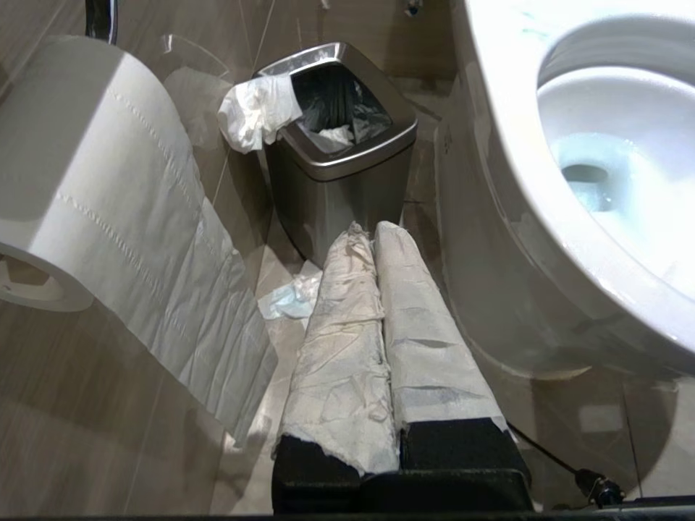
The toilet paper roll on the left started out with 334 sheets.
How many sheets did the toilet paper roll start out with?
It started out with 334 sheets.
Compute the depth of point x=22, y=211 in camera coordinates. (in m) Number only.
0.162
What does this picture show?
It shows a robot gripper with two tape-wrapped fingers in a bathroom, near a toilet, a trash bin and a hanging roll of toilet paper.
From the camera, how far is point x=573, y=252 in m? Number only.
0.391
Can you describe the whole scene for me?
This is a view down into a bathroom with brownish tiled surfaces, with a white toilet on the right and a large roll of toilet paper hanging on the left. A metallic-looking trash bin stands between them with crumpled white paper over its rim, and another scrap lies on the floor. Two gripper fingers wrapped in worn, pale tape reach in from the bottom.
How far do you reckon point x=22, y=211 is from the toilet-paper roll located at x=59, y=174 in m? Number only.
0.019
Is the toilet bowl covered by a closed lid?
No, the bowl is open.
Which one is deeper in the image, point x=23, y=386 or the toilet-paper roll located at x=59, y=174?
point x=23, y=386
